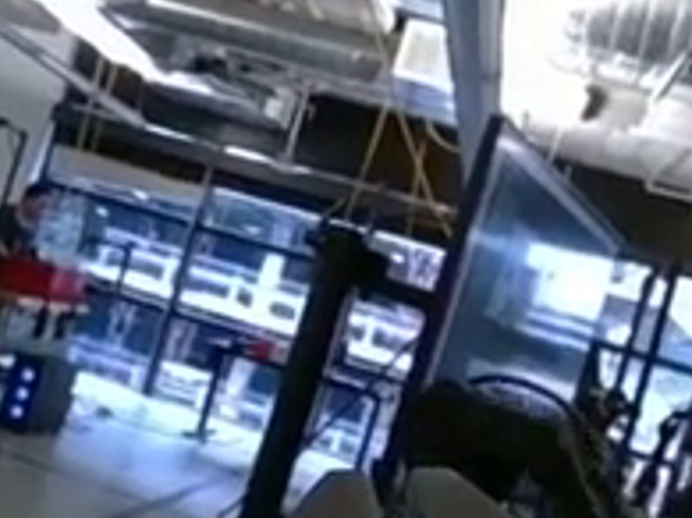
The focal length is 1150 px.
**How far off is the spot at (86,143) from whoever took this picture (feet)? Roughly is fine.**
Close to 20 feet.

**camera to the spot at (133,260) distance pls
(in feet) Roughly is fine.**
That's 20 feet.

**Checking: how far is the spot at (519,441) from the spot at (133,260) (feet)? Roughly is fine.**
Approximately 18 feet.

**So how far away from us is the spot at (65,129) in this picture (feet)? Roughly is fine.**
The spot at (65,129) sits about 20 feet away.

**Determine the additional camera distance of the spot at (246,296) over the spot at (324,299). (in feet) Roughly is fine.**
15 feet.

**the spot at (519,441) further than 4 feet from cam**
no

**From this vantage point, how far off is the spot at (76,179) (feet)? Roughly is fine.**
20 feet from the camera.

